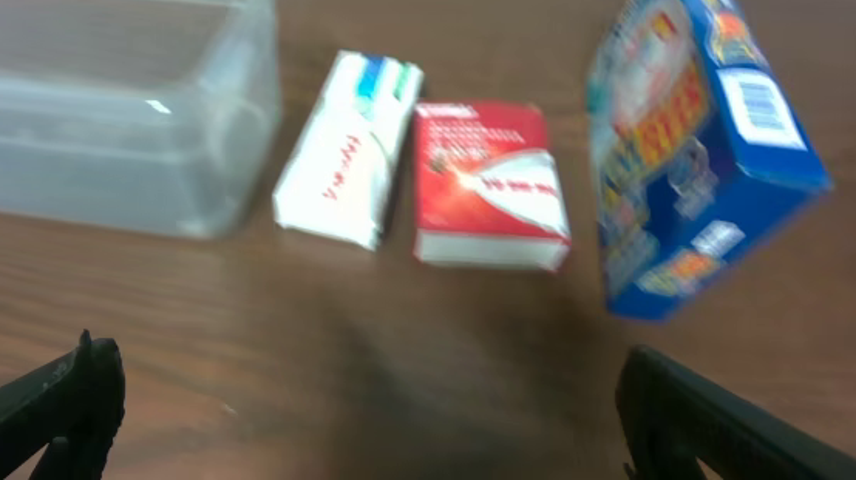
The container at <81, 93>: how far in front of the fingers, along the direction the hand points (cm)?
11.4cm.
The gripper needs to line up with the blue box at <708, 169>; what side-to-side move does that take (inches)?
Right: 4.7in.
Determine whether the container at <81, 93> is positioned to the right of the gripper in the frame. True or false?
False.
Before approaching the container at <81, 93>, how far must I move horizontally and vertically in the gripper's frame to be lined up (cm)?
Left: 10.9cm; up: 3.0cm.
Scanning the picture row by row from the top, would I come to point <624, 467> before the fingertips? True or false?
False.
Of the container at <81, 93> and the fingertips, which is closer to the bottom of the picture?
The fingertips.
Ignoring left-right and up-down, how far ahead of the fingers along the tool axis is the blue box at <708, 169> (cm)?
9.4cm.
